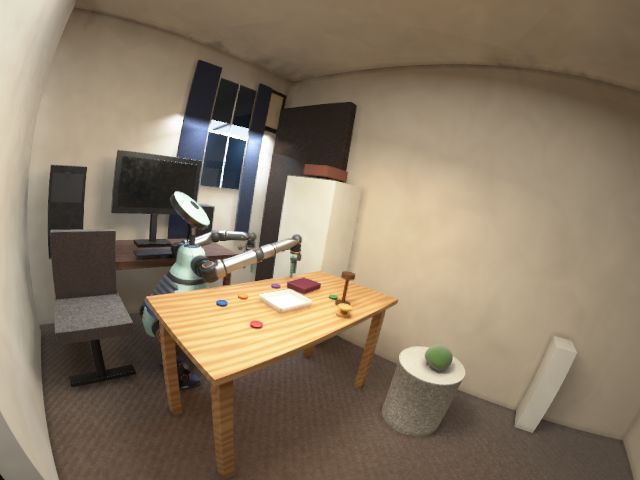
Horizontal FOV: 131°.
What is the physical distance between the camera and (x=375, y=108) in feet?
7.687

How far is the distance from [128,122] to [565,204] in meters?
3.404

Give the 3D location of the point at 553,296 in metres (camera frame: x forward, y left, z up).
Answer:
(1.471, -1.650, -0.399)

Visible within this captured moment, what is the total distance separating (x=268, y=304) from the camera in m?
1.363

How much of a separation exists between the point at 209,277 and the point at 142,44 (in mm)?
2110

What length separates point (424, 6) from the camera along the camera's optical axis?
4.036 ft

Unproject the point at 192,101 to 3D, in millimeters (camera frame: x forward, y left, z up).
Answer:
(2165, 1165, 1266)

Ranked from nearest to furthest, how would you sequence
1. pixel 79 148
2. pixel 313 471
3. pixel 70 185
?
pixel 313 471
pixel 70 185
pixel 79 148

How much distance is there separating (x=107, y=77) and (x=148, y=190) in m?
1.065

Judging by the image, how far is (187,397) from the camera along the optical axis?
143.2 centimetres

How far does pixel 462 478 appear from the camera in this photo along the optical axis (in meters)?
1.014

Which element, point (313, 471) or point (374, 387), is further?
point (374, 387)

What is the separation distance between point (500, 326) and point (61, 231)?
2.984m

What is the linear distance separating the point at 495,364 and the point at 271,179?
112.51 inches

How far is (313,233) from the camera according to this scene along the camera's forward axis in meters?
2.277

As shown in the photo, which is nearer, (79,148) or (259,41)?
(79,148)

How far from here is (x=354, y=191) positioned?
2355 mm

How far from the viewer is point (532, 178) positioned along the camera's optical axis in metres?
1.560

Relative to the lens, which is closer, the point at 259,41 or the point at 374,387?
the point at 374,387

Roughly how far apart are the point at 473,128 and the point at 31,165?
3.410 metres

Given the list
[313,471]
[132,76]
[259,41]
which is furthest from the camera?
[259,41]

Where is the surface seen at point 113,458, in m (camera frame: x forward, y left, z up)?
(0.797, 1.006, -1.064)

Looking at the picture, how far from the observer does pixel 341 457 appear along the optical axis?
120.5 centimetres
